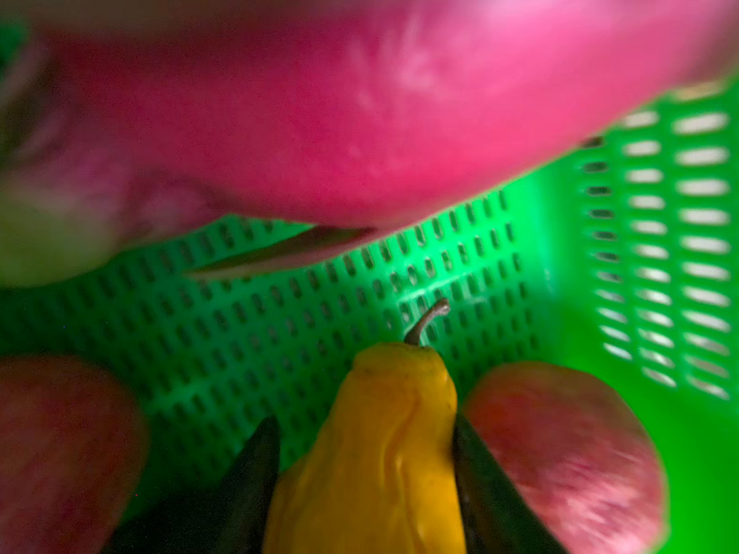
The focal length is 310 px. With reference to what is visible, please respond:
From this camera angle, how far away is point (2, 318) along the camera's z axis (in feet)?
0.320

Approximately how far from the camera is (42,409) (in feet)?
0.241

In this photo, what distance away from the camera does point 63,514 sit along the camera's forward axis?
0.070 m

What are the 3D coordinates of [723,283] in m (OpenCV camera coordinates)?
(0.101, 0.002, 0.089)

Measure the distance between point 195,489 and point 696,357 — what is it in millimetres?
182

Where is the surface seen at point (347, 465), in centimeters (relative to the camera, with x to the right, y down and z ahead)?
(-0.5, 4.2, 7.6)

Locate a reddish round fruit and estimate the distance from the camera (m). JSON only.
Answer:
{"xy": [569, 456], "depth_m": 0.101}

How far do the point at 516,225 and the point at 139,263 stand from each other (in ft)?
0.446

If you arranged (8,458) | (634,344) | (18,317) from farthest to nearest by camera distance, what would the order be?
(634,344) > (18,317) > (8,458)

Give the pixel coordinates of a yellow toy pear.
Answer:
(395,379)

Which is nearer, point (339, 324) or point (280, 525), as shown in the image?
point (280, 525)

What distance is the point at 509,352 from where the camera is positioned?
138mm

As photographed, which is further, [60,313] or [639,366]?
[639,366]

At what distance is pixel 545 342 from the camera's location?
14.0cm

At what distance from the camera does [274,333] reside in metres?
0.115

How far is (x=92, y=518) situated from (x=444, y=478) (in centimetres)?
8.4

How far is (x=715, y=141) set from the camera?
78 mm

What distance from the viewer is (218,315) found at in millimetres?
110

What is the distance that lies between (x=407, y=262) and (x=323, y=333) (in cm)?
4.1
